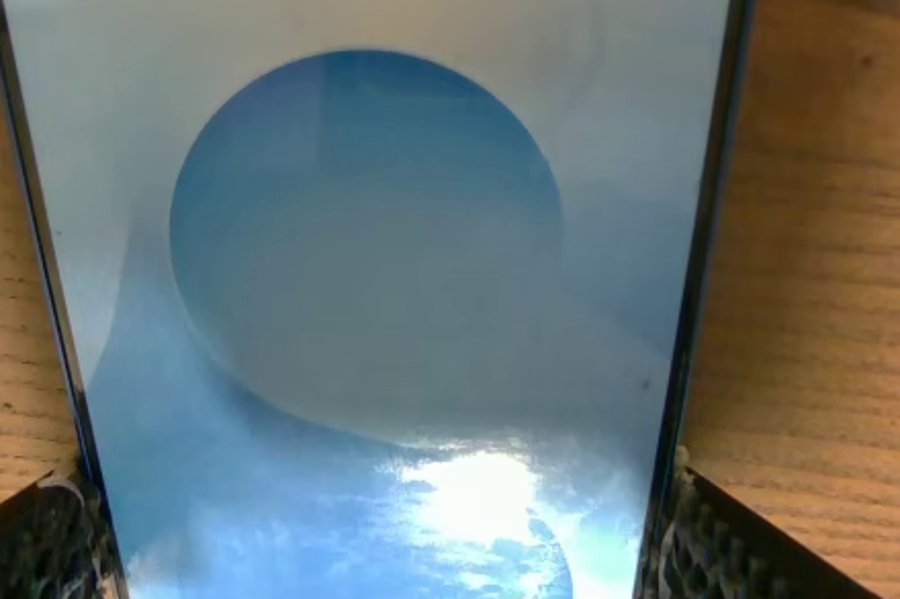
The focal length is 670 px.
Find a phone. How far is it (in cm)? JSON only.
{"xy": [373, 105], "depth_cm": 7.1}
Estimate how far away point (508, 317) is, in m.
0.079
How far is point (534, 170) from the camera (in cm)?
7.3
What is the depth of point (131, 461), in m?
0.088
